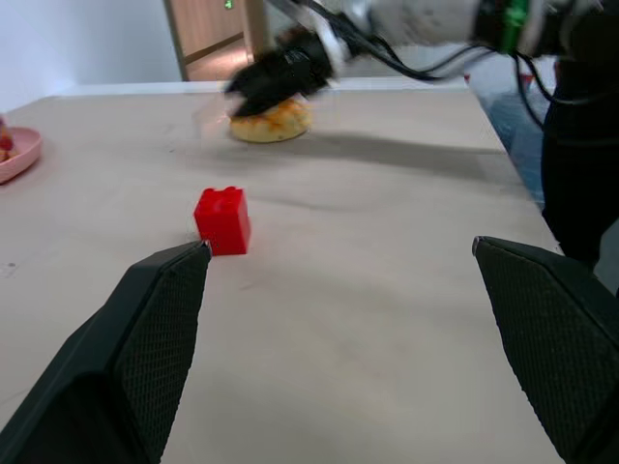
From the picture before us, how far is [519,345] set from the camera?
0.263ft

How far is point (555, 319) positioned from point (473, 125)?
45.7cm

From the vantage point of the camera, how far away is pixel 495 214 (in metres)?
0.306

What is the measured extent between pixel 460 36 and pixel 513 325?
0.310 m

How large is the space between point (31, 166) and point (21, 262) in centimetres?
22.1

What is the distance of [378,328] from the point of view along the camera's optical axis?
8.62 inches

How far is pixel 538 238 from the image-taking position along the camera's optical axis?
0.277 meters

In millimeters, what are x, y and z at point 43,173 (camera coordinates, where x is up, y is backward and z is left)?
(69, -436, 308)

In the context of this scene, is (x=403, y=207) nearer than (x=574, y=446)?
No

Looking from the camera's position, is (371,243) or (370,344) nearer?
(370,344)

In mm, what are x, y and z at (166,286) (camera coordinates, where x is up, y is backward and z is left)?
(-10, -73, 27)

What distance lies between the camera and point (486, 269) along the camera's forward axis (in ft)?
0.319

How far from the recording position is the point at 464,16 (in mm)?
305

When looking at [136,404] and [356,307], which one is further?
[356,307]

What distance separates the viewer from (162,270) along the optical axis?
0.245ft

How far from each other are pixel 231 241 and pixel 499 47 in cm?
26.9

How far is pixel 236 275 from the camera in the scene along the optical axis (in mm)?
268

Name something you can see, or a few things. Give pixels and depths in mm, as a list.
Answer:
- round yellow bun [271,120]: 426 mm
